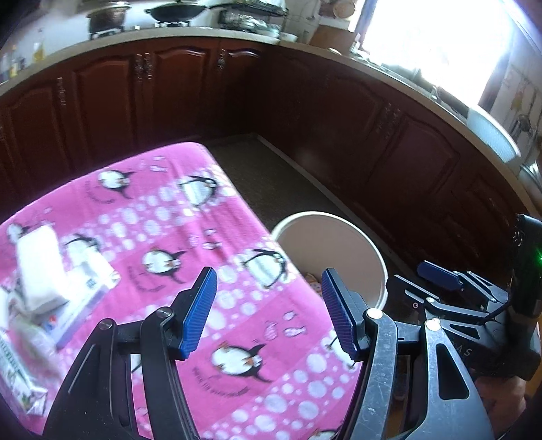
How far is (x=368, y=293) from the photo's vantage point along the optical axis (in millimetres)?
429

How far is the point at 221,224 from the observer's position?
0.907 ft

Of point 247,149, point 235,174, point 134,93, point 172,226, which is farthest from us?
point 247,149

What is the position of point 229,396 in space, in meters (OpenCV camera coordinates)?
(-0.039, 0.169, 0.148)

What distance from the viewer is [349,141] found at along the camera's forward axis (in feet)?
3.240

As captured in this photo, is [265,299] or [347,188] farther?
[347,188]

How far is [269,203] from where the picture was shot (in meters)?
1.145

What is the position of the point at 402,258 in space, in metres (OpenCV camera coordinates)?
(0.709, 0.204, 0.973)

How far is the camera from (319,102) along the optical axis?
101.5 centimetres

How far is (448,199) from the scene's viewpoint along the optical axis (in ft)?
2.237

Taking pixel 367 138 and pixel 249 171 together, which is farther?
pixel 249 171

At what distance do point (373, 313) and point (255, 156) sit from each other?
1.419 meters

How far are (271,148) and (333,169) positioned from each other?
0.551 metres

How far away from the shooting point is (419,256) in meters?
0.887

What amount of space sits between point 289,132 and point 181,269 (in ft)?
4.058

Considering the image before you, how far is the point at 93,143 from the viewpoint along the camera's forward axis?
2.435ft

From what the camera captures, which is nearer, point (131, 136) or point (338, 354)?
point (338, 354)

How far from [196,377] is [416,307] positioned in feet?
0.687

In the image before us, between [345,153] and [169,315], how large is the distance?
3.716ft

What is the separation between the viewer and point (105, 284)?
176mm

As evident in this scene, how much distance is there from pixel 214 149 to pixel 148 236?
1.247 metres

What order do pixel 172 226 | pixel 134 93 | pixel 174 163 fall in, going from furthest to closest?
1. pixel 134 93
2. pixel 174 163
3. pixel 172 226

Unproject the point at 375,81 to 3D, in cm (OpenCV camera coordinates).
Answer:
(47.7, -62.7, 72.3)
